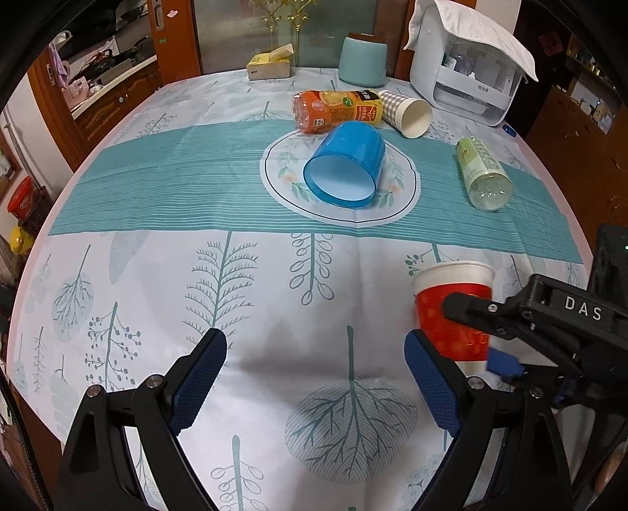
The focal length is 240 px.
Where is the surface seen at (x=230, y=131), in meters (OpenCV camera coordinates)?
(-0.127, -0.210, 0.317)

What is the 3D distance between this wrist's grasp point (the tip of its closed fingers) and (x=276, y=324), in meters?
0.06

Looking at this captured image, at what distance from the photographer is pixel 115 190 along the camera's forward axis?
0.843 feet

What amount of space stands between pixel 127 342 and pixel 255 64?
596 millimetres

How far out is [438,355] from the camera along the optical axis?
0.285 ft

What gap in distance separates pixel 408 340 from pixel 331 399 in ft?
0.28

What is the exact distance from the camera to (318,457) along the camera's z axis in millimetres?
137

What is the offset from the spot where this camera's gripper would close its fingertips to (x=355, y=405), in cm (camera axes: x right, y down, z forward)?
(3.2, 6.8, 2.5)

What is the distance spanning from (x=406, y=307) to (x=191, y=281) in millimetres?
191

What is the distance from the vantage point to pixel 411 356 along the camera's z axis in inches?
4.11

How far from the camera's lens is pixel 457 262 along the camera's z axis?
14.3 cm

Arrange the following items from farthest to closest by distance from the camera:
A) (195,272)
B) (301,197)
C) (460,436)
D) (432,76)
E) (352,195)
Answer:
(432,76), (301,197), (352,195), (195,272), (460,436)

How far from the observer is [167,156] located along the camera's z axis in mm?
288

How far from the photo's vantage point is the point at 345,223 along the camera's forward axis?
0.23 metres

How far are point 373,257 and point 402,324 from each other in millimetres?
67

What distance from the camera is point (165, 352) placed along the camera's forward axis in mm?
166

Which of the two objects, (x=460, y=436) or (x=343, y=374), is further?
(x=343, y=374)

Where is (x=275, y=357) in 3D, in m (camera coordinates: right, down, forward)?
(-0.028, 0.068, 0.172)

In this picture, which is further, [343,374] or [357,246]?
[357,246]

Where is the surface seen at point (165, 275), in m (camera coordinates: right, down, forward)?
(-0.140, 0.008, 0.199)

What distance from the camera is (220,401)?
0.15 metres

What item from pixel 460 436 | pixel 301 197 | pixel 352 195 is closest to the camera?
pixel 460 436

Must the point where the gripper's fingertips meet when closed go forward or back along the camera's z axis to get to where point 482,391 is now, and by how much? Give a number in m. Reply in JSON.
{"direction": "back", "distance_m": 0.068}

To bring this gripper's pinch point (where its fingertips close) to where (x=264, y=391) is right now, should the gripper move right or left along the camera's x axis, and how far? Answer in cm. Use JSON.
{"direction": "left", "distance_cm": 3.5}

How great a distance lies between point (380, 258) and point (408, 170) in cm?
15.2

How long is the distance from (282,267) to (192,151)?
23.9 cm

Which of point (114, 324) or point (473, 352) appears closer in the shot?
point (473, 352)
